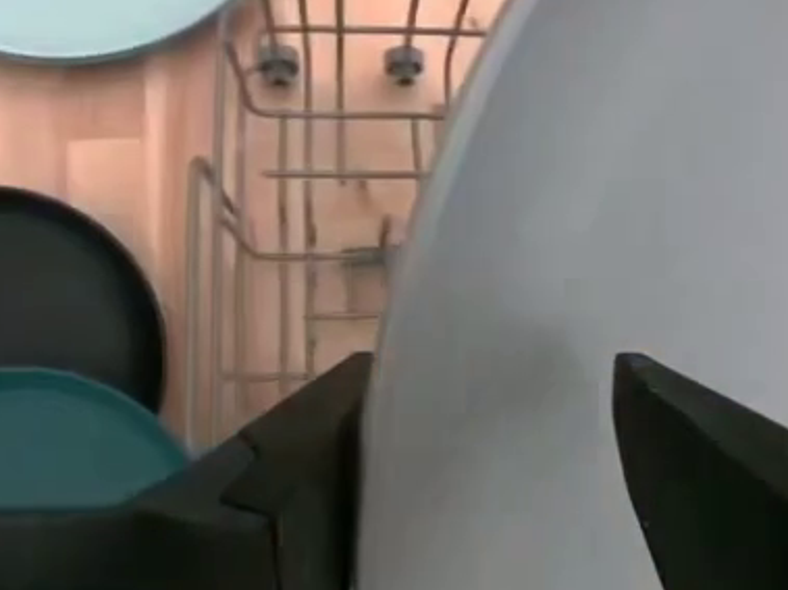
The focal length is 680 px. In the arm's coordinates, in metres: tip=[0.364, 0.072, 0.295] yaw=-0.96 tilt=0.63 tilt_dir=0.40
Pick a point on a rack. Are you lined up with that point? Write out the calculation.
Rack: at (292, 287)
Going straight down, the gripper lands at: (501, 371)
Error right in the picture ≈ -0.053 m
Error up in the picture ≈ 0.075 m
Picture right, in the arm's axes = (cos(yaw), sin(yaw)) = (cos(-0.96), sin(-0.96)) = (0.574, -0.819)
Picture up, in the arm's axes = (-sin(yaw), cos(yaw)) = (0.819, 0.574)
Move = error right × picture right + error up × picture up = -0.053 × (0.574, -0.819) + 0.075 × (0.819, 0.574) = (0.031, 0.086) m
Goal = tip + move = (0.364, 0.072) + (0.031, 0.086) = (0.395, 0.158) m
Distance to move = √(0.031² + 0.086²) = 0.091 m
Lined up (within 0.02 m)? 0.091 ≥ 0.02, so no
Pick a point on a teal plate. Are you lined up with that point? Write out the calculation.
Teal plate: at (1, 439)
Going straight down, the gripper lands at: (501, 371)
Error right in the picture ≈ -0.181 m
Error up in the picture ≈ -0.013 m
Picture right, in the arm's axes = (cos(yaw), sin(yaw)) = (cos(-0.96), sin(-0.96)) = (0.574, -0.819)
Picture up, in the arm's axes = (-sin(yaw), cos(yaw)) = (0.819, 0.574)
Move = error right × picture right + error up × picture up = -0.181 × (0.574, -0.819) + (-0.013) × (0.819, 0.574) = (-0.115, 0.141) m
Goal = tip + move = (0.364, 0.072) + (-0.115, 0.141) = (0.249, 0.213) m
Distance to move = √((-0.115)² + 0.141²) = 0.182 m
Lined up (within 0.02 m)? 0.182 ≥ 0.02, so no
